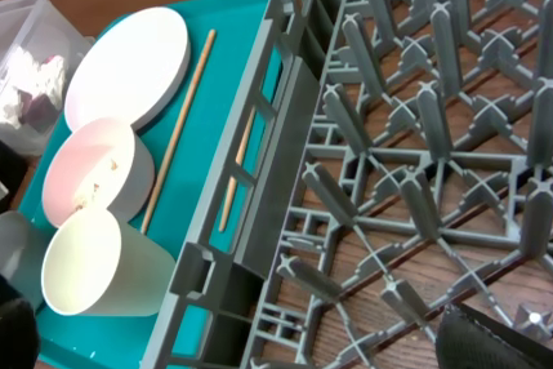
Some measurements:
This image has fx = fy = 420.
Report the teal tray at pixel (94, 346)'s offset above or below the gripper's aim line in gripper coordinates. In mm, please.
It's 219 mm down.
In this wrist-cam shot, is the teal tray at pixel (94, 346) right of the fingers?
nope
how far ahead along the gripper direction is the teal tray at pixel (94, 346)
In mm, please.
It's 194 mm.
